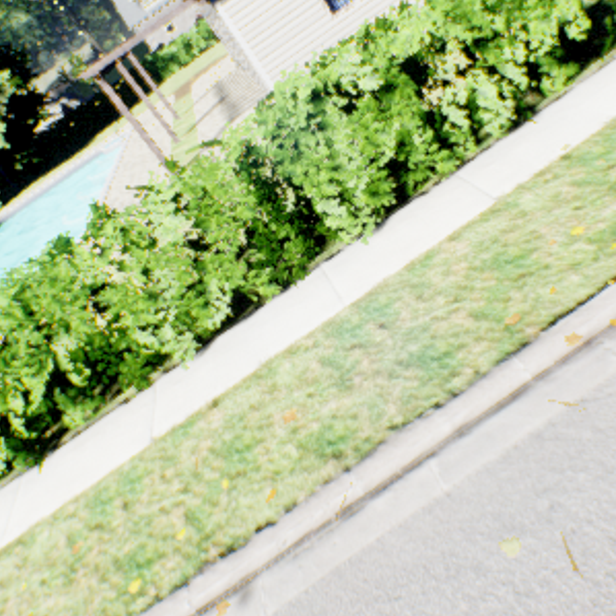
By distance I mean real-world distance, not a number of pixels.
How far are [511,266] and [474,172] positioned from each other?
1.98 meters

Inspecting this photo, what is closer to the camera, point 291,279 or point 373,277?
point 373,277

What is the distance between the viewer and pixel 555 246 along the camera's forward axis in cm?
507

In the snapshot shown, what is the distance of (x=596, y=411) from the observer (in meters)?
3.91

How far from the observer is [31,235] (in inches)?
1359

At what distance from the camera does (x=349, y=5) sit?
14798 millimetres

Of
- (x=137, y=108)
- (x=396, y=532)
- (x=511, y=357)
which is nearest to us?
(x=396, y=532)

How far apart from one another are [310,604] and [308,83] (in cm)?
469

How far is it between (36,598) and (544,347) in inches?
175

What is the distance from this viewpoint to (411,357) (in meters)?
5.11

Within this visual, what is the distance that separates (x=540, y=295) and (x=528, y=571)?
78.3 inches

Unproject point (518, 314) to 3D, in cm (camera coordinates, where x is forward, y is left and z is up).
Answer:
(474, -152, -2)

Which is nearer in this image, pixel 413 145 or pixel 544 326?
pixel 544 326

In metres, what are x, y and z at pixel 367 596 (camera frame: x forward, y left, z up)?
(3.95, -0.35, -1.59)

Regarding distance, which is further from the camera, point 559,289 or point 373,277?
point 373,277

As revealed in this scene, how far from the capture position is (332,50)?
7.27 m

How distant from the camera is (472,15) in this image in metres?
6.44

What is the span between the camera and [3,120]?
3819cm

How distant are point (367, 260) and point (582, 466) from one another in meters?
3.43

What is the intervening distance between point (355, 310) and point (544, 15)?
3763 mm

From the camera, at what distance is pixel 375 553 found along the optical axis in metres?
4.13

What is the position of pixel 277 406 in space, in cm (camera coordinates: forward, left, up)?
(569, 25, -79)

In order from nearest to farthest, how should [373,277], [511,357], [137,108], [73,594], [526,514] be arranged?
[526,514]
[511,357]
[73,594]
[373,277]
[137,108]
